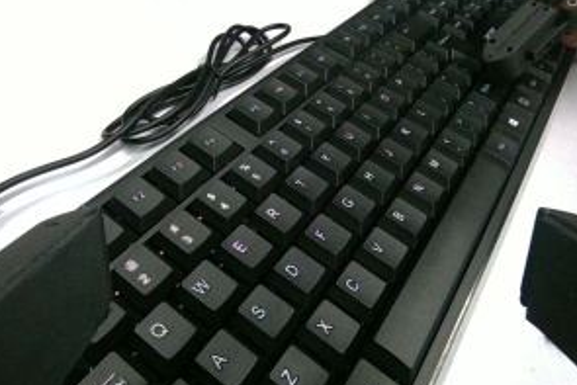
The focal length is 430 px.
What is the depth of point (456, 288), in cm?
15.4
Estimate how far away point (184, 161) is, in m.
0.164
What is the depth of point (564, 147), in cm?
24.0
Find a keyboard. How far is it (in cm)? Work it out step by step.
Position in the image: (304, 223)
Opposite edges: (159, 151), (474, 286)
Span in the image = √((474 − 159)² + (286 − 151)²) = 343 px
True span ≈ 13.1 cm
Depth = focal length × true span / span in the image = 430 × 13.1 / 343 = 16.4 cm
